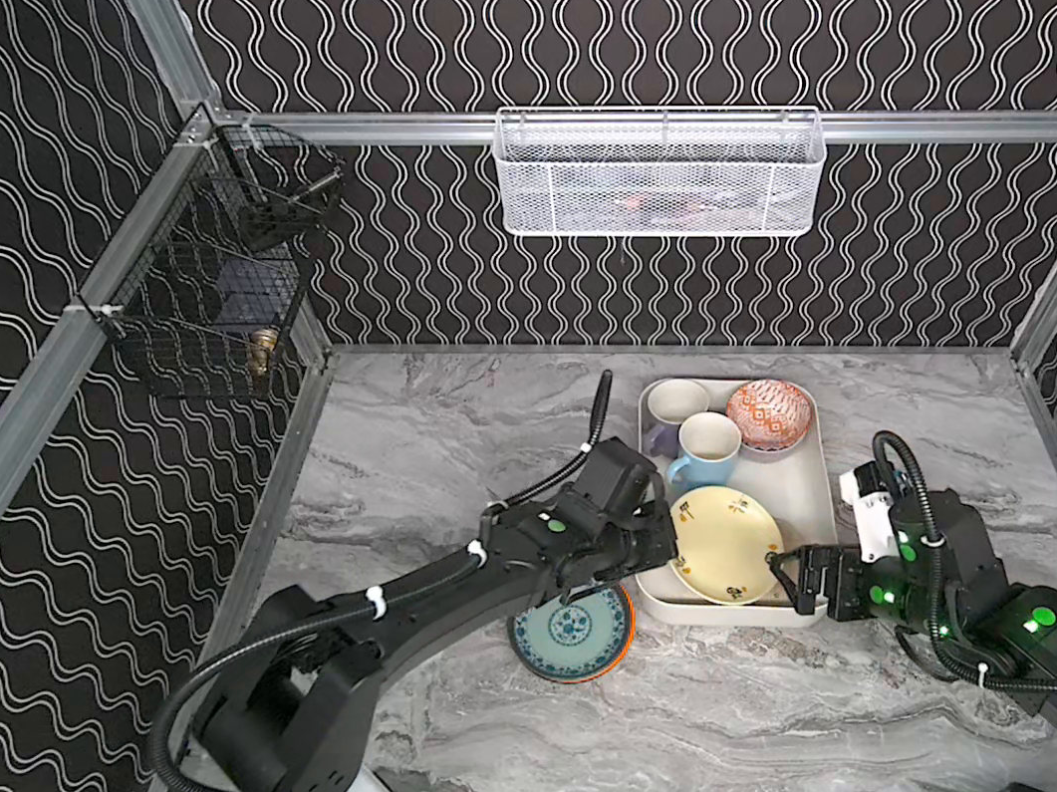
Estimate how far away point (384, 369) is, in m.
1.212
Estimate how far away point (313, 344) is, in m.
1.223
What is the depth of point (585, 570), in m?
0.650
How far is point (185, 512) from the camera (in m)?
0.914
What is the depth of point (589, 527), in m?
0.672
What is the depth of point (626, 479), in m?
0.676
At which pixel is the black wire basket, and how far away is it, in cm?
(207, 295), 94.8 cm
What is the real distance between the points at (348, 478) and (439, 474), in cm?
12.7
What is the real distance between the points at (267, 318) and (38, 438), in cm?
27.3
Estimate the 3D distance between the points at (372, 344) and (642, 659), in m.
0.717
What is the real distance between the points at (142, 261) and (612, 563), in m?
0.575
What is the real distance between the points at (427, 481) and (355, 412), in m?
0.178
